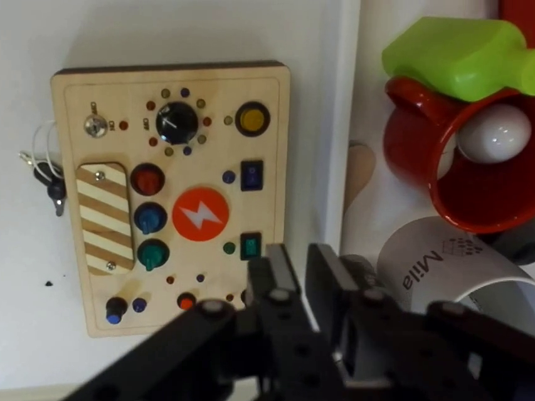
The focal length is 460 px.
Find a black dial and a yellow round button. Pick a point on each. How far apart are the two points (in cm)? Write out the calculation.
Black dial: pixel (176, 122), depth ≈ 28.5 cm
Yellow round button: pixel (252, 119), depth ≈ 29.7 cm
Gap in the image plane ≈ 4.8 cm
Depth gap = 29.7 − 28.5 = 1.2 cm
Distance = √(gap in the image plane² + depth gap²) = √(4.8² + 1.2²) = 4.9 cm
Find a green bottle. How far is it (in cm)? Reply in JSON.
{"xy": [456, 59], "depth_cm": 24.7}
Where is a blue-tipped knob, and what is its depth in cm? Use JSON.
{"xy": [115, 311], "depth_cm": 33.1}
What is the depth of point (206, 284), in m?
0.345
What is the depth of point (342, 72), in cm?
29.7
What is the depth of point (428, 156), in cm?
27.9
